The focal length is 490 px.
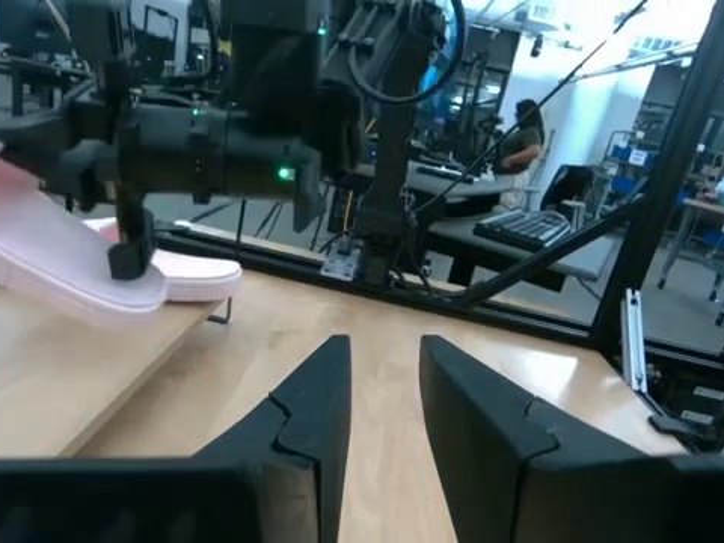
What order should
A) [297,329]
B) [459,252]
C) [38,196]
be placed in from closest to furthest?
[38,196], [297,329], [459,252]

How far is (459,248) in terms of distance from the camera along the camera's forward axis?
1081 mm

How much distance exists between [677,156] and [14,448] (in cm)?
77.1

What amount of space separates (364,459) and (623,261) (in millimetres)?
522

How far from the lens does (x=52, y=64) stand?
350.2cm

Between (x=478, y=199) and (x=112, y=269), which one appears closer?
(x=112, y=269)

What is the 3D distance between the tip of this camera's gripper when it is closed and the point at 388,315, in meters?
0.60

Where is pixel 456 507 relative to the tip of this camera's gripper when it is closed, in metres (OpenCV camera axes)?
(0.010, 0.020, -0.027)

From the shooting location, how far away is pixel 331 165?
0.35 meters

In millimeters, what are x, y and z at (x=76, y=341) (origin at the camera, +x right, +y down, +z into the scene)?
(-228, 56, 379)

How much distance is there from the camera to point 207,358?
48.9 centimetres

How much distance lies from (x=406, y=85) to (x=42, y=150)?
40.3 centimetres

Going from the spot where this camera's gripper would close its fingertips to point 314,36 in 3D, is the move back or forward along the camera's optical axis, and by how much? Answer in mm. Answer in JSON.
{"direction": "forward", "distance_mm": 170}

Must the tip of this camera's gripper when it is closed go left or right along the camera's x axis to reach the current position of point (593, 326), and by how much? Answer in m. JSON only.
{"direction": "right", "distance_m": 0.350}

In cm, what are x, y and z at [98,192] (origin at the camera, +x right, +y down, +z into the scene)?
(-17.6, -5.3, 31.9)

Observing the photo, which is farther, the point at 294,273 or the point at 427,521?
the point at 294,273

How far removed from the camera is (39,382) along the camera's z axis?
32.1 cm

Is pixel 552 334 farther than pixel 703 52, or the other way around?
pixel 552 334

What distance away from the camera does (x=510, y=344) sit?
70.4 cm

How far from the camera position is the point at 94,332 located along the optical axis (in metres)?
0.40

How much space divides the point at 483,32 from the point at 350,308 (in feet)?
14.38

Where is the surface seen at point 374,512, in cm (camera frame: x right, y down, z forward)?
(0.9, 17.1, 34.4)

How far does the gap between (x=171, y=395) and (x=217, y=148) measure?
0.23 m

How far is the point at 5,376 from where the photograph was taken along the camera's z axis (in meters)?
0.32

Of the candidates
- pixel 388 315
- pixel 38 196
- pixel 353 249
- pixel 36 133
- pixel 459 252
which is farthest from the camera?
pixel 459 252

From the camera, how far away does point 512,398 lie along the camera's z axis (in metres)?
0.07

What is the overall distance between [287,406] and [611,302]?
76.8 cm
